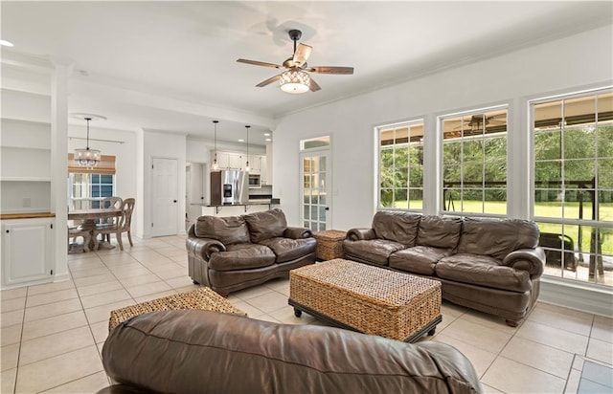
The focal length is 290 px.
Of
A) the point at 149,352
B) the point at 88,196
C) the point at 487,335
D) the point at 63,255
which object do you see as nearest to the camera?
the point at 149,352

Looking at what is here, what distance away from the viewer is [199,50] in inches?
140

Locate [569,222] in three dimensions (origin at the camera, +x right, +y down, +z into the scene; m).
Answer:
(3.00, 0.29, 3.27)

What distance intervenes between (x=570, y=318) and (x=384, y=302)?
7.15 ft

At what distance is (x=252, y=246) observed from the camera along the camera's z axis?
146 inches

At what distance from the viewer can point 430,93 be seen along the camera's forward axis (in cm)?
427

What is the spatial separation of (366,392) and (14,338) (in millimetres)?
3198

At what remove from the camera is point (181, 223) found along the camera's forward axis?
7723 millimetres

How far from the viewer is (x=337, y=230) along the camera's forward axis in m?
4.97

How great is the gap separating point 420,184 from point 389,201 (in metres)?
0.61

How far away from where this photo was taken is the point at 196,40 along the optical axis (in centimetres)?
332

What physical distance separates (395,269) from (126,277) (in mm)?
3608

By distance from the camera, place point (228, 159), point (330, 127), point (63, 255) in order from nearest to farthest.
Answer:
point (63, 255)
point (330, 127)
point (228, 159)

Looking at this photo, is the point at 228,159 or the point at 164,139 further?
the point at 228,159

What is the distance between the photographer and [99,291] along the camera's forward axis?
346 centimetres

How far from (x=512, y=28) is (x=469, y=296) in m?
2.89

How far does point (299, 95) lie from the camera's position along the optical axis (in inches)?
211

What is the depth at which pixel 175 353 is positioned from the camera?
2.20ft

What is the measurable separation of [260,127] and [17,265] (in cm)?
480

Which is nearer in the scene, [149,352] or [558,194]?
[149,352]

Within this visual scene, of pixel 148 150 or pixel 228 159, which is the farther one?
pixel 228 159

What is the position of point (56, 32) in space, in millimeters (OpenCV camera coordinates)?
(-2753, -1823, 3160)

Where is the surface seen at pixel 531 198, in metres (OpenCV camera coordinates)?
(2.73, 0.02, 3.48)
